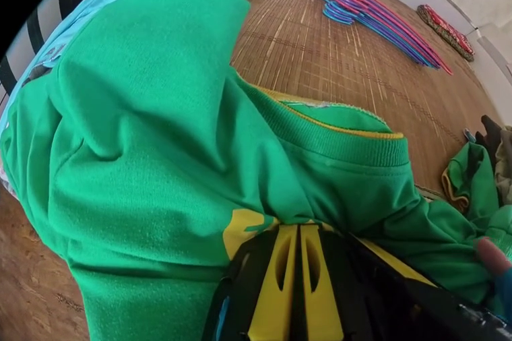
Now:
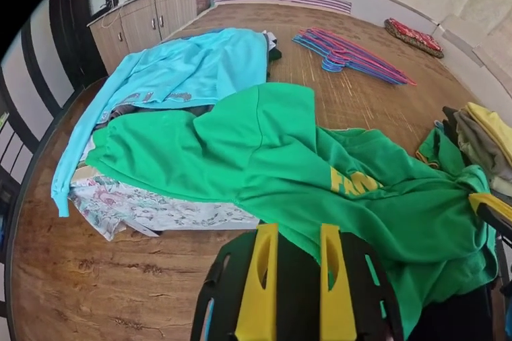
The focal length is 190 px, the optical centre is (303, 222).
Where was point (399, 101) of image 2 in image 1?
[426, 87]
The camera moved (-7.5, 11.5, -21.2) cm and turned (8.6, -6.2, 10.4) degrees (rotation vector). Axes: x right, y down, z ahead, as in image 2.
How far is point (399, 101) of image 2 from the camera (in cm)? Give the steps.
In image 1: (426, 87)
Lens distortion: too large to triangulate
Estimated depth ≈ 59.5 cm
